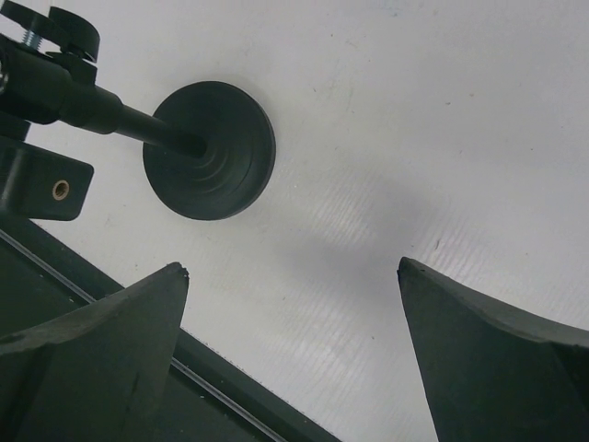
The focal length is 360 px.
**Question:** Which is nearer to us in this shot, point (x=455, y=293) or point (x=354, y=358)?
[a] point (x=455, y=293)
[b] point (x=354, y=358)
**Answer:** a

**Question:** When you look at this photo, can you tell me which of the two, point (x=369, y=223) or point (x=116, y=99), is positioned farther away from the camera that took it?
[a] point (x=369, y=223)
[b] point (x=116, y=99)
**Answer:** a

**Question:** I'd like the distance from the camera to point (x=319, y=222).
[a] 28 cm
[b] 12 cm
[c] 8 cm
[d] 18 cm
**Answer:** a

**Question:** Kindly provide the distance between point (x=116, y=99) and point (x=479, y=208).
[a] 173 cm
[b] 24 cm
[c] 89 cm
[d] 46 cm
**Answer:** b

**Question:** From where this photo was taken, how far away is point (x=331, y=283)?
[a] 19 cm
[b] 13 cm
[c] 27 cm
**Answer:** c

**Question:** Estimate the distance from the camera to point (x=479, y=208).
[a] 5 cm
[b] 14 cm
[c] 8 cm
[d] 25 cm
**Answer:** d

**Question:** Estimate, in the real 3D scene, the distance from point (x=331, y=283) to point (x=354, y=358).
[a] 2 cm
[b] 3 cm
[c] 1 cm
[d] 6 cm
**Answer:** d

